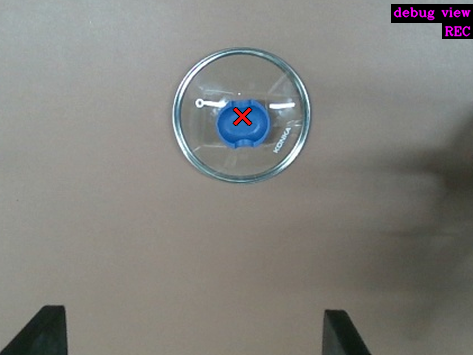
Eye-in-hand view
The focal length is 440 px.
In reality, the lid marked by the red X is 0.17 meters wide.
